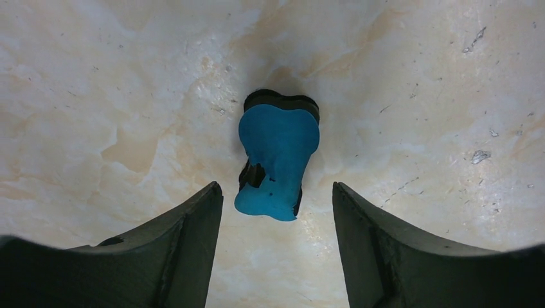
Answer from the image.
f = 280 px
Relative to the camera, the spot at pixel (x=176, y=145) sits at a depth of 17 centimeters.
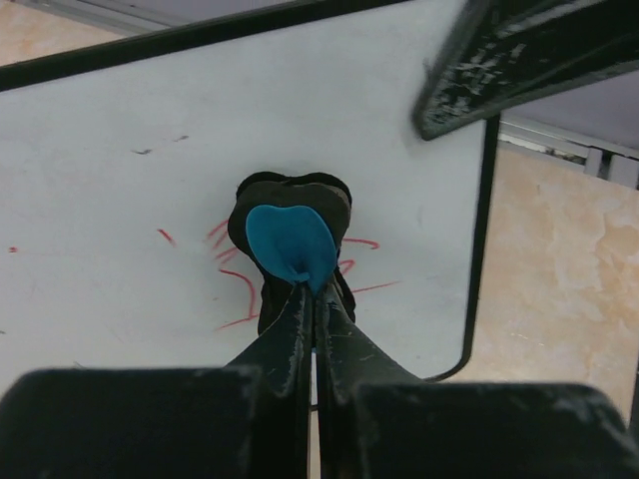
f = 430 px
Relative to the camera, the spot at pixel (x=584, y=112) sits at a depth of 36 centimeters.
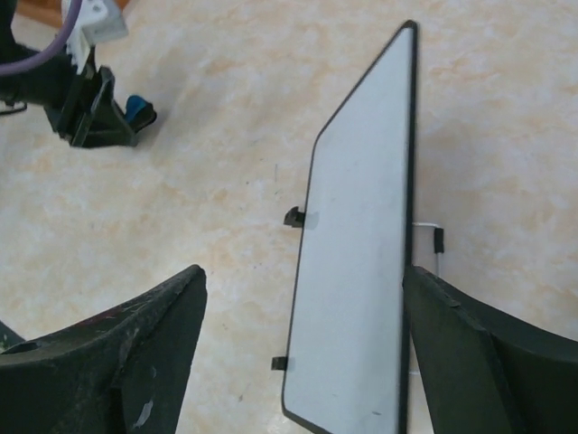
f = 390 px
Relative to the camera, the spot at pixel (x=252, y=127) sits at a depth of 53 centimeters.
